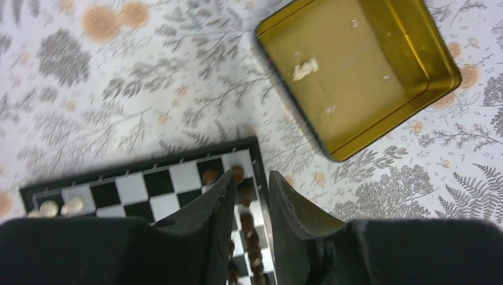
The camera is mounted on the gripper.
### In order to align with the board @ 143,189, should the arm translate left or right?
left

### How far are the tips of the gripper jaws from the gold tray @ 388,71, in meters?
0.264 meters

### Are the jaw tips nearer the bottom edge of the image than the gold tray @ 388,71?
yes

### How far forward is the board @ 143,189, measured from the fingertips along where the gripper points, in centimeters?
7.1 centimeters

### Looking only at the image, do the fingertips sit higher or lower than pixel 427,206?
higher

